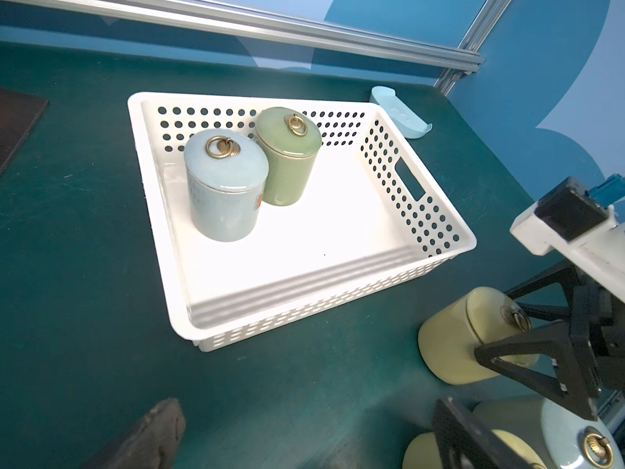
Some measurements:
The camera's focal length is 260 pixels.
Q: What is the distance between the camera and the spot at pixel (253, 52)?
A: roughly 0.503m
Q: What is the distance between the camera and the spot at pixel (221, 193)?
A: roughly 0.241m
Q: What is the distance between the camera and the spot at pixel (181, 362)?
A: roughly 0.227m
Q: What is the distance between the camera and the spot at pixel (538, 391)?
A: roughly 0.206m
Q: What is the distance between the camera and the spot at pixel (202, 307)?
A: roughly 0.254m
